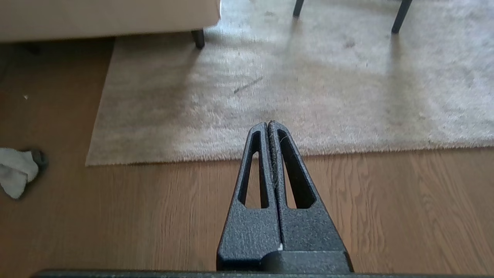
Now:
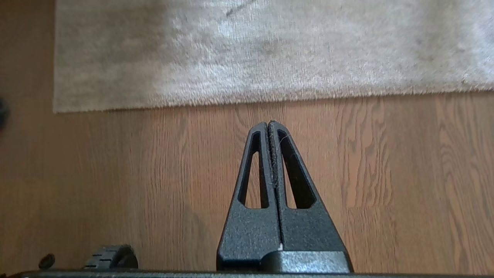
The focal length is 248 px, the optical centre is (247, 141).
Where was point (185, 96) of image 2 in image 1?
[198, 153]
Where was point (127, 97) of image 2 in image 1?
[149, 153]
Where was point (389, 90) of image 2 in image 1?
[369, 148]
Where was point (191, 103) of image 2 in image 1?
[202, 158]
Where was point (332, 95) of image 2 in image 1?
[322, 152]
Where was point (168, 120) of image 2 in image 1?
[182, 172]
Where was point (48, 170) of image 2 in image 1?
[69, 216]
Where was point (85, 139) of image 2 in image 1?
[108, 188]
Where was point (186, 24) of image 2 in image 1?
[202, 99]
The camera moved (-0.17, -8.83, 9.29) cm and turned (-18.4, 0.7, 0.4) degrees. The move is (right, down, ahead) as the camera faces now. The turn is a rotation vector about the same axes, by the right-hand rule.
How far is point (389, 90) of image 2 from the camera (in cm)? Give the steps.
In image 1: (369, 148)
Lens distortion: small
Corrected for the turn = (369, 148) rotated by (18.4, -0.7, -0.4) degrees = (370, 66)
Disparity in y = 66 - 90 = -24 px
Pixels from centre = 66 - 141 = -75 px
Depth = (focal length * move down - pixels from centre * move ahead) / disparity = (248 * (-8.83) - (-75) * 9.29) / (-24) = (-2189.84 - (-696.75)) / (-24) = -1493.09 / (-24) = 62.2 cm
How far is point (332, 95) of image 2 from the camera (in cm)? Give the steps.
In image 1: (322, 152)
Lens distortion: small
Corrected for the turn = (322, 152) rotated by (18.4, -0.7, -0.4) degrees = (321, 70)
Disparity in y = 70 - 95 = -25 px
Pixels from centre = 70 - 141 = -71 px
Depth = (focal length * move down - pixels from centre * move ahead) / disparity = (248 * (-8.83) - (-71) * 9.29) / (-25) = (-2189.84 - (-659.59)) / (-25) = -1530.25 / (-25) = 61.2 cm
